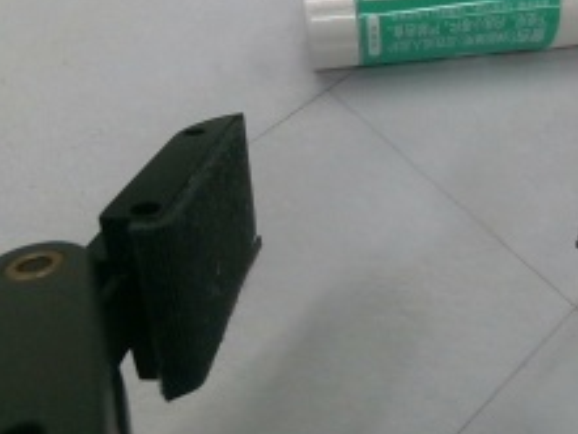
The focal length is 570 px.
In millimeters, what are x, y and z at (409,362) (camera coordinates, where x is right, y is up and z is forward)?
(28, -33, 128)

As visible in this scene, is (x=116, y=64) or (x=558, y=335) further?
(x=116, y=64)

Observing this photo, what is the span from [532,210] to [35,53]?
0.516 ft

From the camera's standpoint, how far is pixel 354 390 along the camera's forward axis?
12.7 centimetres

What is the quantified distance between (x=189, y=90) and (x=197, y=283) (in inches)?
3.95

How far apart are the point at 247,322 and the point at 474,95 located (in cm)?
9.1

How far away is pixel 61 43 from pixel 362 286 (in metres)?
0.125

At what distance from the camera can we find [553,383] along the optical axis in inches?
4.75

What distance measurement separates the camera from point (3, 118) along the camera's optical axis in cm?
17.9

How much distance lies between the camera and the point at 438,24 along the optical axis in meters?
0.151

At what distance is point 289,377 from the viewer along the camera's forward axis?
131 mm

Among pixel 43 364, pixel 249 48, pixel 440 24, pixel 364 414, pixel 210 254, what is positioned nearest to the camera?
pixel 43 364

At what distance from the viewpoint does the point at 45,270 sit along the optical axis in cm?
8.2

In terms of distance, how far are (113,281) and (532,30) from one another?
0.424 ft

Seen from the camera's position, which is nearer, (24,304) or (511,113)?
(24,304)

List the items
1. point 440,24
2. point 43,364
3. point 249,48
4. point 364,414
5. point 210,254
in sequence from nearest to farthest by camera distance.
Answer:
1. point 43,364
2. point 210,254
3. point 364,414
4. point 440,24
5. point 249,48

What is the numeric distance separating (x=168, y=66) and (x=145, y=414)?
102 mm

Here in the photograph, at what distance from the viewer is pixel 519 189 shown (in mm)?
145

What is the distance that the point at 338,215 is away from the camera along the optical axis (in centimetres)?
14.9

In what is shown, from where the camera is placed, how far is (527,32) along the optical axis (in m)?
0.151

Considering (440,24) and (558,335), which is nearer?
(558,335)

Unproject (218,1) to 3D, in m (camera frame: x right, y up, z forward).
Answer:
(-0.022, 0.071, 0.192)

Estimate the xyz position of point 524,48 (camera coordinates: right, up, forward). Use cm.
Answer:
(6.9, 5.0, 15.7)
